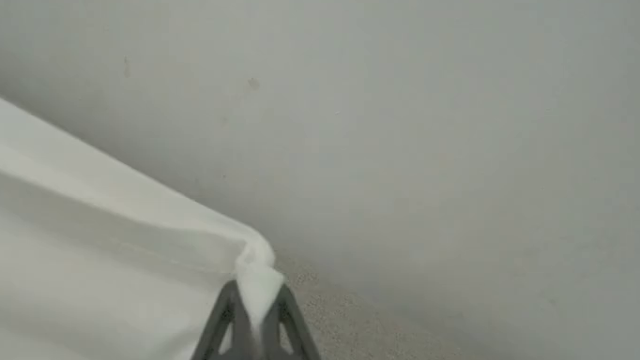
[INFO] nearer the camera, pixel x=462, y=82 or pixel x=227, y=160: pixel x=462, y=82
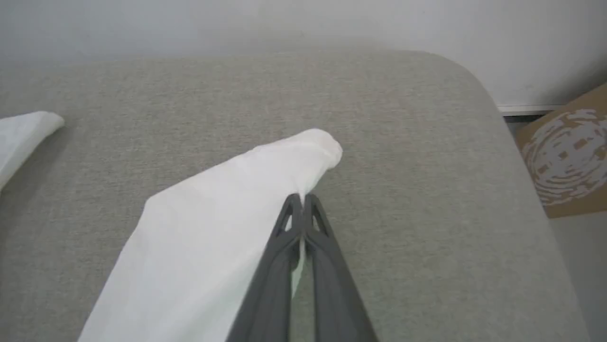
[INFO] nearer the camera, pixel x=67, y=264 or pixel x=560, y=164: pixel x=67, y=264
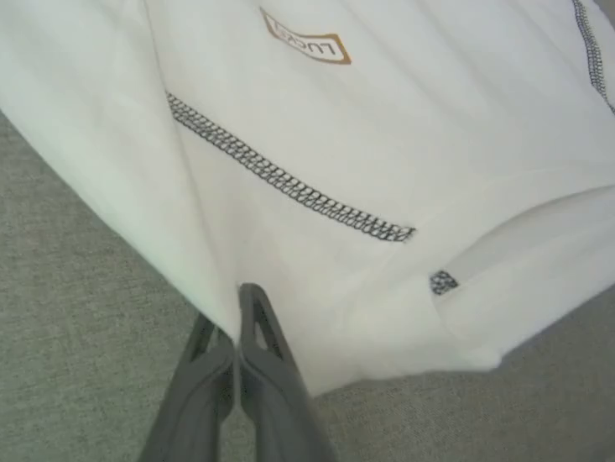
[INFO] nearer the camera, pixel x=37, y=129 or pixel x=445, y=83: pixel x=37, y=129
